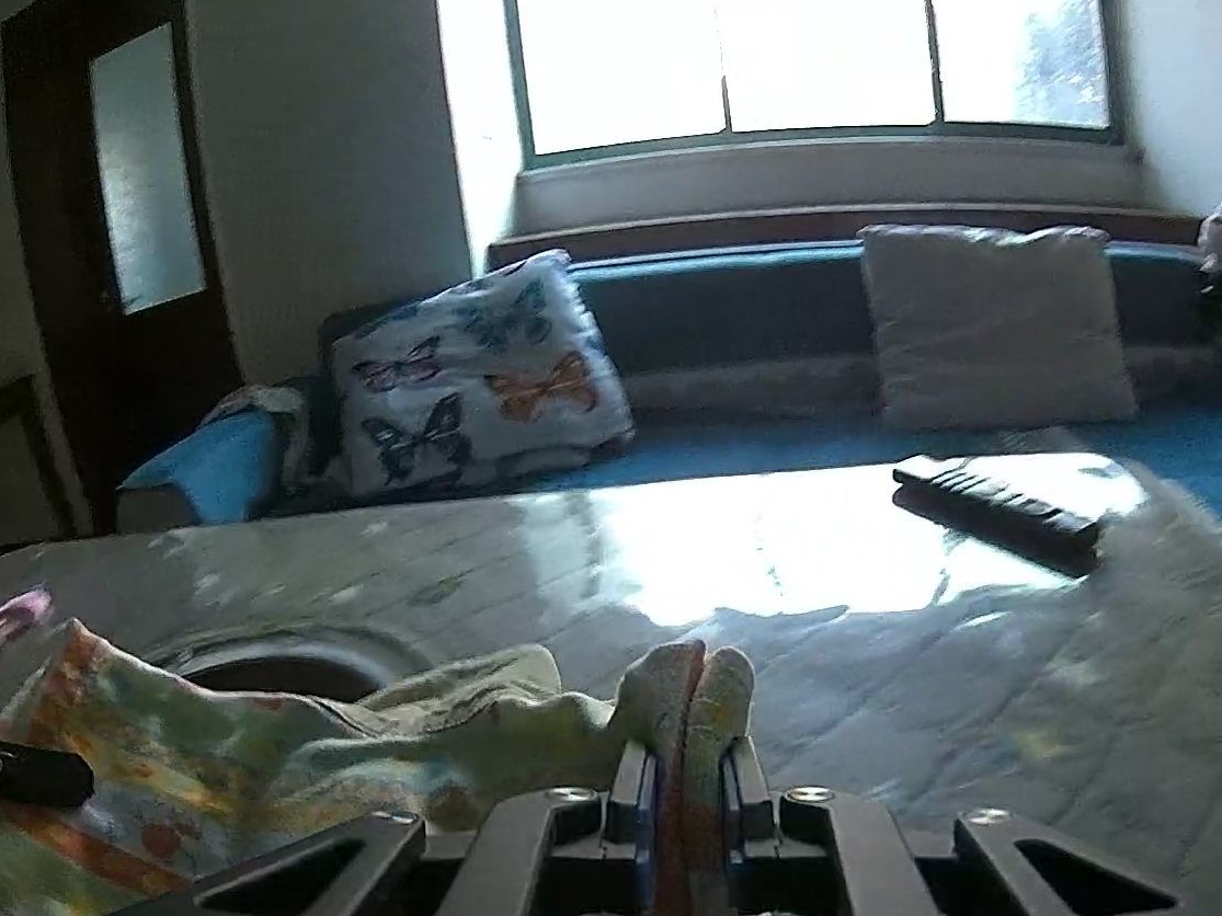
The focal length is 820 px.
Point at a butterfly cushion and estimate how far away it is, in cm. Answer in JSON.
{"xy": [478, 379], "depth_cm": 168.8}
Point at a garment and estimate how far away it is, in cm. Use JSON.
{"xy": [171, 768], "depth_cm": 23.0}
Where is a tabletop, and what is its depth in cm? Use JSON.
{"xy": [1015, 702], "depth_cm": 35.1}
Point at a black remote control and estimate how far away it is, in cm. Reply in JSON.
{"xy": [998, 500], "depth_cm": 50.8}
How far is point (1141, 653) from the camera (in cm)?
36.9
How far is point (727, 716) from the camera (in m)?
0.134
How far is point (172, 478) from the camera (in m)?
1.385
